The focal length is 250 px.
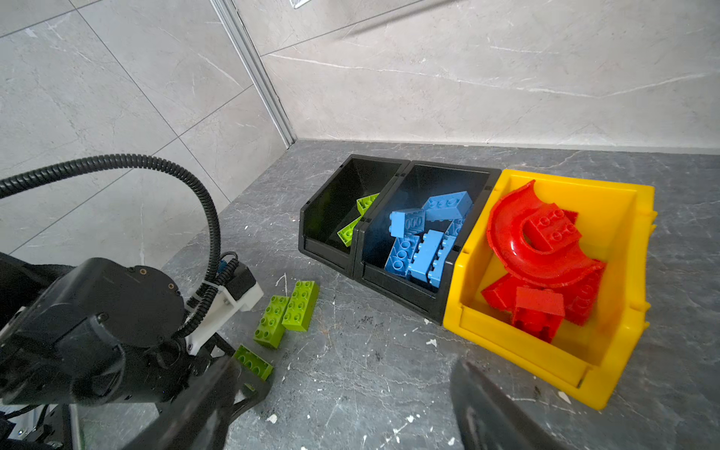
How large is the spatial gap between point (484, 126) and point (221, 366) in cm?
54.4

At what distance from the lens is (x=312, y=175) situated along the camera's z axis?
2.041 ft

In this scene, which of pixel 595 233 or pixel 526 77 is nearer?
pixel 595 233

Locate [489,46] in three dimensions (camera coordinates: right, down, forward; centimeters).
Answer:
(22.8, -26.1, 39.2)

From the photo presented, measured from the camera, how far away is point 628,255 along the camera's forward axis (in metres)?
0.197

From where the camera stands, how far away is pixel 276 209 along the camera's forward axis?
22.88 inches

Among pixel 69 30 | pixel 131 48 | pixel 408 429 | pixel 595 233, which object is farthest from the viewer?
pixel 131 48

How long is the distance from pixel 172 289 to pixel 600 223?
1.370 feet

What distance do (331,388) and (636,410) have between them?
261 millimetres

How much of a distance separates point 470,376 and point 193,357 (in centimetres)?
26.7

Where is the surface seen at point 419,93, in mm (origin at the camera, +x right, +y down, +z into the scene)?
(154, -249, 509)

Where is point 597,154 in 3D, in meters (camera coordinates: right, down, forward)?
(0.365, -0.095, 0.361)

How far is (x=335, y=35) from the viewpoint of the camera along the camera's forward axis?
0.534m

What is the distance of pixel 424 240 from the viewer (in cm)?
35.7

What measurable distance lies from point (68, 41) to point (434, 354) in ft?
2.631

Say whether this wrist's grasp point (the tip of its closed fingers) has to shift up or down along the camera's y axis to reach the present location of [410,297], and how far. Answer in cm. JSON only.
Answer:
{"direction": "down", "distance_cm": 2.5}

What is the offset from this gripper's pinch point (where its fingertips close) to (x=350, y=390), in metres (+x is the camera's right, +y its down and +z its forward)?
(0.009, 0.120, 0.182)

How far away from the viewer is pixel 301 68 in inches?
25.46

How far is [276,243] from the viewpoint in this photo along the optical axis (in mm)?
496

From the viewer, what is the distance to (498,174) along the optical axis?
0.972 ft

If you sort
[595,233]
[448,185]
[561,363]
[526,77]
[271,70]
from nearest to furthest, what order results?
[561,363]
[595,233]
[448,185]
[526,77]
[271,70]

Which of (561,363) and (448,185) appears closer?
(561,363)

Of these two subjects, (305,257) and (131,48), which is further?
(131,48)

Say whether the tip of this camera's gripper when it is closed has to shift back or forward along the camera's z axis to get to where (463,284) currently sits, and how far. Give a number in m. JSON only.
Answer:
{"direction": "forward", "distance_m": 0.146}

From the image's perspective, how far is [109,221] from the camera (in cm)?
57.4

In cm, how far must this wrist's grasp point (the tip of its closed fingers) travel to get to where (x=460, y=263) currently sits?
18.3

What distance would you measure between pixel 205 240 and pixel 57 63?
1.333ft
